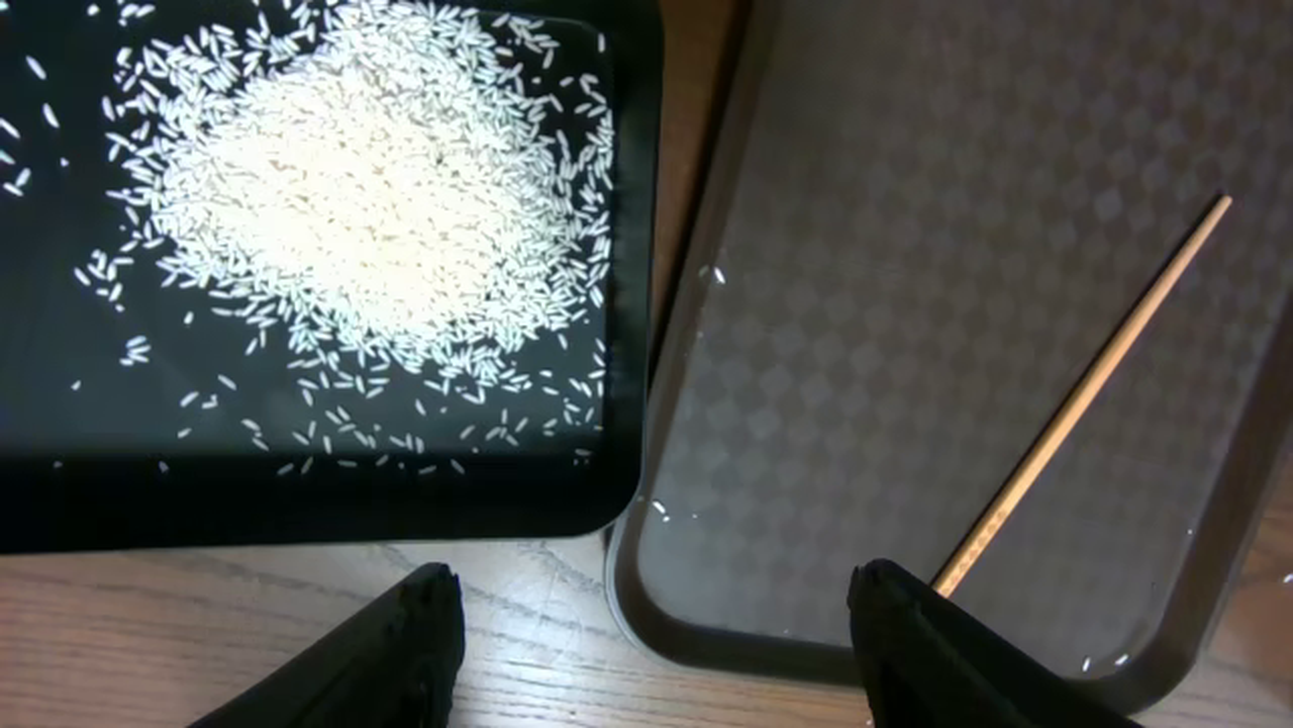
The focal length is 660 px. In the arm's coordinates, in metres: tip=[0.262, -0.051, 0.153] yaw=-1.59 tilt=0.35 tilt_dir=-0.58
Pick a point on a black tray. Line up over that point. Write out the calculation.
Black tray: at (102, 502)
Going straight down, the gripper lands at: (568, 387)
Offset right in the image ≈ -0.160 m
Offset up in the image ≈ -0.034 m
Image right, in the arm's axes = (cos(yaw), sin(yaw)) = (cos(-1.59), sin(-1.59)) = (-0.019, -1.000)
Image up, in the arm's axes = (-sin(yaw), cos(yaw)) = (1.000, -0.019)
Move = offset right × image right + offset up × image up = -0.160 × (-0.019, -1.000) + (-0.034) × (1.000, -0.019) = (-0.031, 0.161) m
New position = tip + move = (0.262, -0.051) + (-0.031, 0.161) = (0.231, 0.110) m
Distance to move = √((-0.031)² + 0.161²) = 0.164 m
Lined up before moving (within 0.02 m)? 0.164 ≥ 0.02, so no
